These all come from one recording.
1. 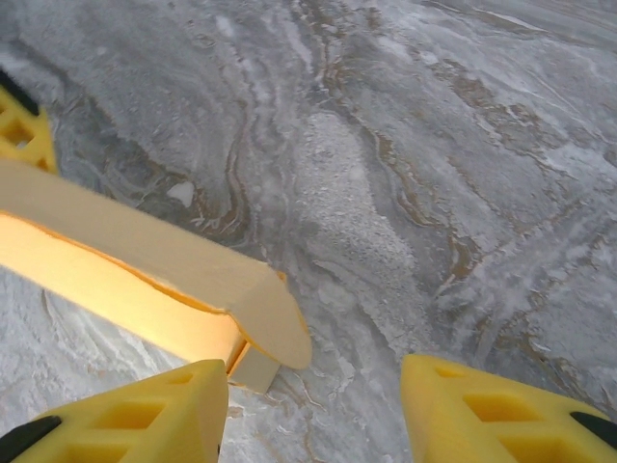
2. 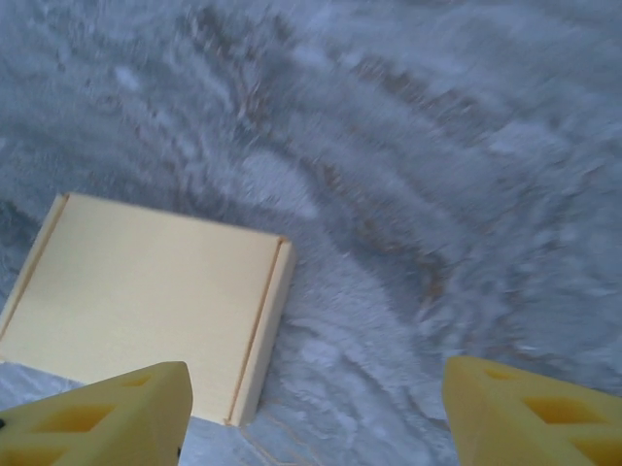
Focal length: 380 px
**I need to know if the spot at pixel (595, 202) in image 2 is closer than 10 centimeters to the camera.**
No

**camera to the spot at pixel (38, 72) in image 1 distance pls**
33.0 centimeters

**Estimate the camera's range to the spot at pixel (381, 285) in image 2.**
24.6 centimeters

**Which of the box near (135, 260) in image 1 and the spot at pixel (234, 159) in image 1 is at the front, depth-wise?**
The box near (135, 260) in image 1

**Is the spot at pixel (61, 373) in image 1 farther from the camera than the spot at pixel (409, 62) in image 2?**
No

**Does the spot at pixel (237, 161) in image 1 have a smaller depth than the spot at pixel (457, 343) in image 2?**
No

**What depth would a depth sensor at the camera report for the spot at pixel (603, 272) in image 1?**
23.9 centimeters

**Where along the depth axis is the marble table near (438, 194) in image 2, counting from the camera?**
26.1 centimeters

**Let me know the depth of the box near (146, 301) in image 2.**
21.2 centimeters

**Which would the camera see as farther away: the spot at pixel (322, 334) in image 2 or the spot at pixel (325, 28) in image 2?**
The spot at pixel (325, 28) in image 2

